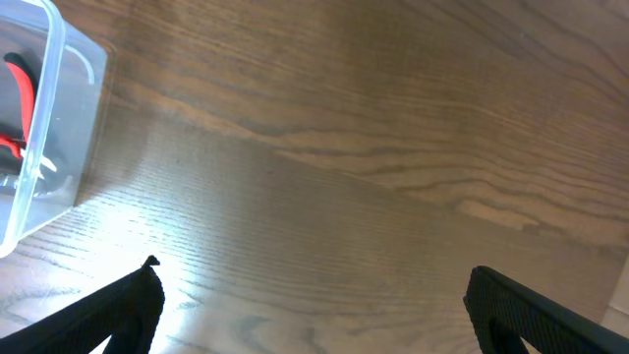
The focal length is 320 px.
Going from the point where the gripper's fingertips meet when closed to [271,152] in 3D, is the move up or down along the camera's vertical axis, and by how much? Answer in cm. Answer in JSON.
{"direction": "up", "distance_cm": 5.8}

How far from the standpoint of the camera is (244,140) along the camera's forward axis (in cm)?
32.9

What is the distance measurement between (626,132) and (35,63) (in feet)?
2.187

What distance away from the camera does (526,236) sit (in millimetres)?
400

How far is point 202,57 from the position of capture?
1.025ft

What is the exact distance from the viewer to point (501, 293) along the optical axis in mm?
79

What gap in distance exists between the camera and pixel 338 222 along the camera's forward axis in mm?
357

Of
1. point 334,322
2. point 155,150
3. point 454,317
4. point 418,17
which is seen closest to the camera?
point 155,150

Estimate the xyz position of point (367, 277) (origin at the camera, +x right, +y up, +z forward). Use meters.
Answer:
(0.065, -0.119, 0.371)

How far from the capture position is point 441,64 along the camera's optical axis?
354 millimetres

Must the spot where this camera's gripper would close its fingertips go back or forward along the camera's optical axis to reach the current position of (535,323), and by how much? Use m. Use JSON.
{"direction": "back", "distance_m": 0.028}

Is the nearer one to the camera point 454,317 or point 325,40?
point 325,40

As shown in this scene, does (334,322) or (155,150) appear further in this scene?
(334,322)

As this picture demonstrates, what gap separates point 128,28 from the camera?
0.979 feet

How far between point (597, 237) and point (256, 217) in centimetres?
44.6

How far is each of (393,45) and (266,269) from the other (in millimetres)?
279

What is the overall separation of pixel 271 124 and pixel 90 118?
17.2 centimetres

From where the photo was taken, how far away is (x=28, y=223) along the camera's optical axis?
239mm

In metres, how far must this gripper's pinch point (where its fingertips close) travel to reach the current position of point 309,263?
0.270

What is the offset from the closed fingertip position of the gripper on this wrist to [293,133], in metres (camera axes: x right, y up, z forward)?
(-0.019, 0.079, 0.242)

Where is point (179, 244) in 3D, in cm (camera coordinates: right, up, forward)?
(-13.8, -7.2, 33.1)

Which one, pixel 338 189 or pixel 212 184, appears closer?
pixel 212 184

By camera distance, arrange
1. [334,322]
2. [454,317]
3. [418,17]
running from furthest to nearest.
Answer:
1. [454,317]
2. [334,322]
3. [418,17]

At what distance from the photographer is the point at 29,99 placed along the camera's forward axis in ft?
0.920

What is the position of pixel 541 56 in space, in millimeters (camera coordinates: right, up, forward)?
(271, 140, 372)

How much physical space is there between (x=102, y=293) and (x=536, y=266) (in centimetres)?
48.5

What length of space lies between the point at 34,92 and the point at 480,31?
45.2 cm
